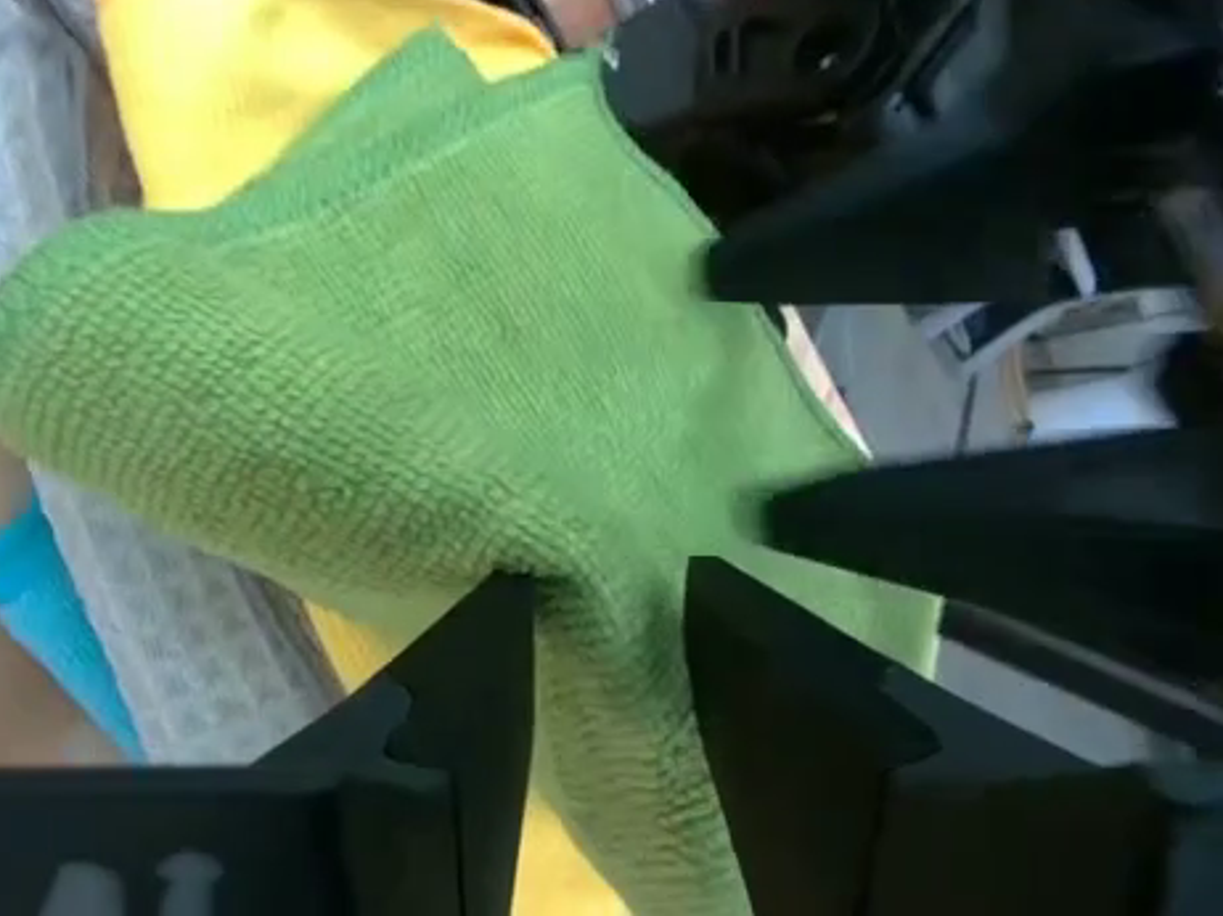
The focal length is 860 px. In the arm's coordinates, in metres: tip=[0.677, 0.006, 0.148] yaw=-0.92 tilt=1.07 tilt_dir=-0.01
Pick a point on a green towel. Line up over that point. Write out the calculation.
Green towel: pixel (464, 416)
Where the gripper would land: (605, 598)
Offset right in the picture ≈ -0.016 m
Offset up in the picture ≈ 0.024 m
Picture right, in the arm's axes = (cos(yaw), sin(yaw)) = (cos(-0.92), sin(-0.92)) = (0.606, -0.796)
Picture up, in the arm's axes = (-sin(yaw), cos(yaw)) = (0.796, 0.606)
Move = offset right × picture right + offset up × picture up = -0.016 × (0.606, -0.796) + 0.024 × (0.796, 0.606) = (0.009, 0.027) m
Target = tip + move = (0.677, 0.006) + (0.009, 0.027) = (0.686, 0.033) m
Distance to move = √(0.009² + 0.027²) = 0.028 m
Lined up before the move (within 0.02 m)? 0.028 ≥ 0.02, so no
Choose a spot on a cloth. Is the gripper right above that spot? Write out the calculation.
Cloth: pixel (596, 692)
Where the gripper would land: (605, 598)
Offset right in the picture ≈ 0.003 m
Offset up in the picture ≈ -0.011 m
Picture right, in the arm's axes = (cos(yaw), sin(yaw)) = (cos(-0.92), sin(-0.92)) = (0.606, -0.796)
Picture up, in the arm's axes = (-sin(yaw), cos(yaw)) = (0.796, 0.606)
Move = offset right × picture right + offset up × picture up = 0.003 × (0.606, -0.796) + (-0.011) × (0.796, 0.606) = (-0.007, -0.009) m
Target = tip + move = (0.677, 0.006) + (-0.007, -0.009) = (0.670, -0.003) m
Distance to move = √((-0.007)² + (-0.009)²) = 0.011 m
Lined up (within 0.02 m)? 0.011 < 0.02, so yes
